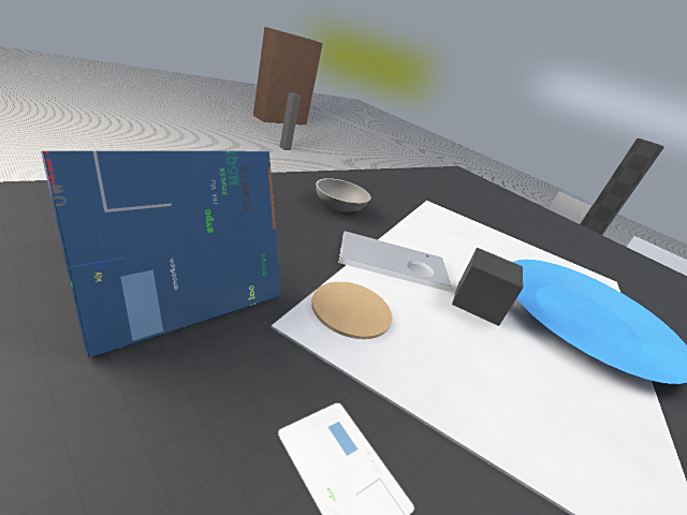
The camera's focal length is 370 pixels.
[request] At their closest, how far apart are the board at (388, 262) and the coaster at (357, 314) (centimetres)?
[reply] 4.1 centimetres
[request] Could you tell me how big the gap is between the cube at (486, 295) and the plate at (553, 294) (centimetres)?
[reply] 0.8 centimetres
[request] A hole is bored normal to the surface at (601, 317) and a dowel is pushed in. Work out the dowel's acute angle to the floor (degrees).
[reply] 90 degrees
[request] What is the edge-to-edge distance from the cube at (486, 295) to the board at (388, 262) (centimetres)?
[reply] 0.7 centimetres
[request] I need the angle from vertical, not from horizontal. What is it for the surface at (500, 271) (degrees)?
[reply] 89 degrees
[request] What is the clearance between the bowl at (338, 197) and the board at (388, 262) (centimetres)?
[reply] 6.5 centimetres
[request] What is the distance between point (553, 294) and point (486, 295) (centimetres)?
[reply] 17.3 centimetres
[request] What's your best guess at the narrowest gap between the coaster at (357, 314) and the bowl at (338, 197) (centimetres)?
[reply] 18.0 centimetres
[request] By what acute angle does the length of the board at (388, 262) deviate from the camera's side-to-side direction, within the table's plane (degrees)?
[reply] 4 degrees
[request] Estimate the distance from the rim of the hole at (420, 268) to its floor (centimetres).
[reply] 0.5 centimetres
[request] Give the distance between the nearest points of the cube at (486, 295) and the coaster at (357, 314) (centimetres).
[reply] 9.0 centimetres
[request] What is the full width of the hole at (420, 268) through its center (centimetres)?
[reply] 3.7 centimetres
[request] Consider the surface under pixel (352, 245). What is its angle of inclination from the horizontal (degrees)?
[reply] 0 degrees
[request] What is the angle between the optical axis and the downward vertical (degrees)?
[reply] 60 degrees
